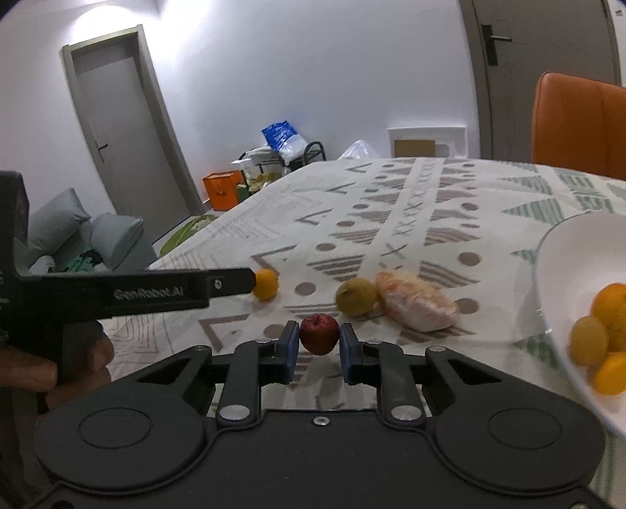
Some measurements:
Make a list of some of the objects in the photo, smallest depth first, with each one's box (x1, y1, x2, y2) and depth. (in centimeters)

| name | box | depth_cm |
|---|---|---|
| pink and white lump | [375, 270, 460, 332] | 17.4 |
| green round fruit | [336, 277, 378, 317] | 19.0 |
| orange fruit | [252, 268, 279, 301] | 23.2 |
| grey cushion | [90, 213, 143, 270] | 130.4 |
| white plastic bag | [338, 140, 380, 160] | 155.3 |
| blue and white bag | [262, 121, 308, 165] | 178.7 |
| grey door | [74, 41, 191, 242] | 213.9 |
| orange box | [203, 171, 245, 211] | 238.1 |

